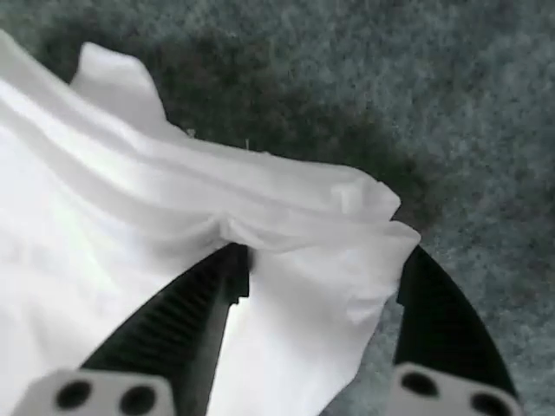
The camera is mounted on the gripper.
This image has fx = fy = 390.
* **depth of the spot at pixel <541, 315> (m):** 0.13
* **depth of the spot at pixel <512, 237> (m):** 0.13
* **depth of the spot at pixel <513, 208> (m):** 0.12
